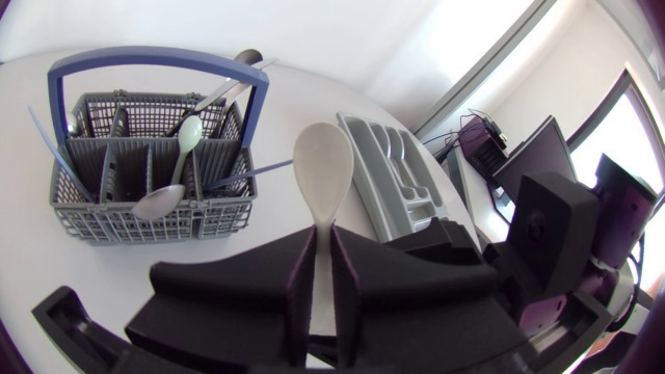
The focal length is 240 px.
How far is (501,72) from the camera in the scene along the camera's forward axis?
45.67 inches

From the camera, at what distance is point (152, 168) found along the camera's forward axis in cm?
20.9

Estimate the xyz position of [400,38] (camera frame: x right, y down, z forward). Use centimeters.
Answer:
(28.1, -47.1, 72.5)

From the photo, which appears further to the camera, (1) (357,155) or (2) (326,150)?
(1) (357,155)

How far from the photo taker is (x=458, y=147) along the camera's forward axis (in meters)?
1.188

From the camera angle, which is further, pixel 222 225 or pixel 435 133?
pixel 435 133

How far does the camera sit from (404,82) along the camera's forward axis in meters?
0.945

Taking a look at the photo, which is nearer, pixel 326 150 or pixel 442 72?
pixel 326 150

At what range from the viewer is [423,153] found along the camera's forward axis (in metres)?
0.818

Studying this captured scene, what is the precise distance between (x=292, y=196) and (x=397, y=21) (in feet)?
2.214

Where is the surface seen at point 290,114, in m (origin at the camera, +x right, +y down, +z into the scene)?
(-0.074, -0.126, 0.528)

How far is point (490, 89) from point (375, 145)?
141.6cm

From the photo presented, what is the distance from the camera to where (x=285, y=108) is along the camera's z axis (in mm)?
534

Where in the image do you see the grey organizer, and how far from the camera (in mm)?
(390, 171), 507 mm

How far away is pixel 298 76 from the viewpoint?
66.5 cm

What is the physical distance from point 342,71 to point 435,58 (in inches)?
18.12

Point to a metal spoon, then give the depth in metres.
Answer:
(156,199), 0.119 metres

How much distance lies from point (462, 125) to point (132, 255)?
1605mm

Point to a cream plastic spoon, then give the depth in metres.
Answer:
(322,167), 0.101 metres

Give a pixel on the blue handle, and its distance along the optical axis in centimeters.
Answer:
[156, 61], 12.9 centimeters

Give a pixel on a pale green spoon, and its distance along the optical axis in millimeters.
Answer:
(189, 132), 206 millimeters

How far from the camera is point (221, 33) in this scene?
1.631ft
